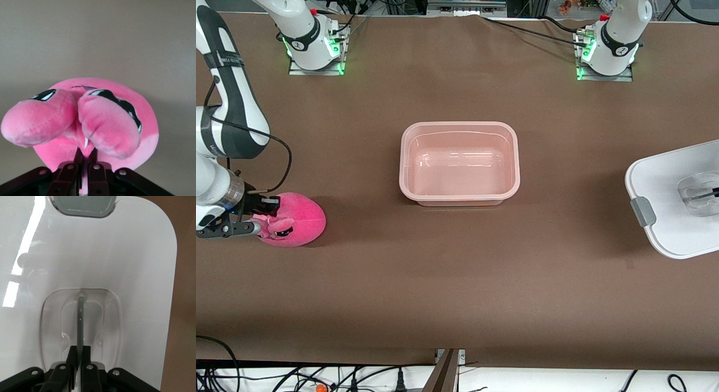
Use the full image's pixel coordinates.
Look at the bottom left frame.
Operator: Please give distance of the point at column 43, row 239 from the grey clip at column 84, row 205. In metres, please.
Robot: Roughly 0.06 metres in a straight line.
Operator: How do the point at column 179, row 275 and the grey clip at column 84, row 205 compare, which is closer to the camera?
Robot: Closer: the grey clip at column 84, row 205
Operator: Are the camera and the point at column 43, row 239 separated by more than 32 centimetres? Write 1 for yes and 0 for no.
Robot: 0
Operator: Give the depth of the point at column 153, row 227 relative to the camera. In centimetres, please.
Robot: 19 centimetres, roughly.
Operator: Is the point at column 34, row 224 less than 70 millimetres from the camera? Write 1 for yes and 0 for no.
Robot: 0
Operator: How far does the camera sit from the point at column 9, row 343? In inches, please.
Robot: I'd estimate 7 inches.
